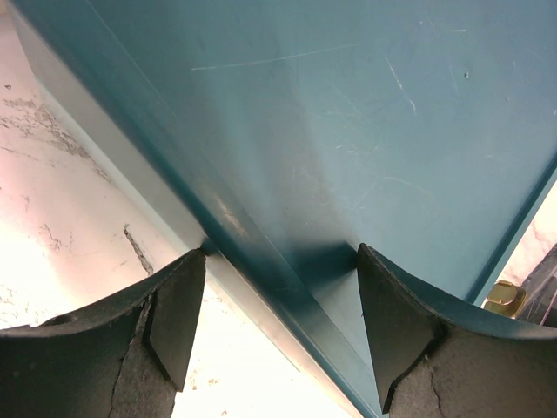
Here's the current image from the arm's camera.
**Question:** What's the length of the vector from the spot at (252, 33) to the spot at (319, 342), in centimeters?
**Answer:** 12.2 cm.

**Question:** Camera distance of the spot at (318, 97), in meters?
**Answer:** 0.135 m.

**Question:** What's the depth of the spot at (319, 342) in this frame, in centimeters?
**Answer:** 14.1 cm.

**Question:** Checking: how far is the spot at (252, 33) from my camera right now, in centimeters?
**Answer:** 11.9 cm.

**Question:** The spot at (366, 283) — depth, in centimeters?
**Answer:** 13.0 cm.

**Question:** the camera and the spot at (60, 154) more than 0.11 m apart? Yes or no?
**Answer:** Yes.

